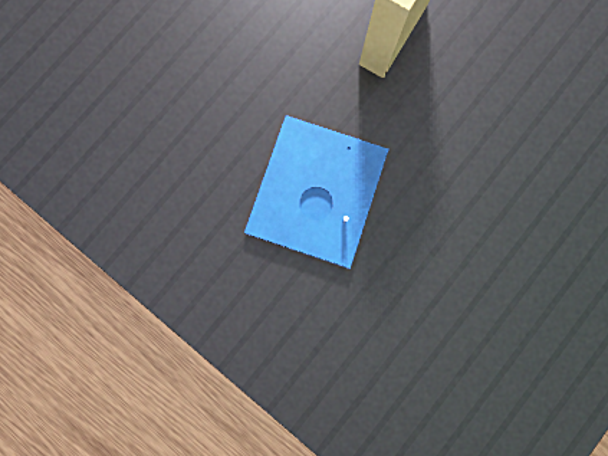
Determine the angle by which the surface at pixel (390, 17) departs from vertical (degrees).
0 deg
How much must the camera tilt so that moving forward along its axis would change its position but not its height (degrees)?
84 deg
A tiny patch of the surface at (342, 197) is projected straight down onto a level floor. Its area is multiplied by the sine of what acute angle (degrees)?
90 deg
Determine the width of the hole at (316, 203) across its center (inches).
1.7 inches
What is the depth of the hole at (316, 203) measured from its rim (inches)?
0.3 inches
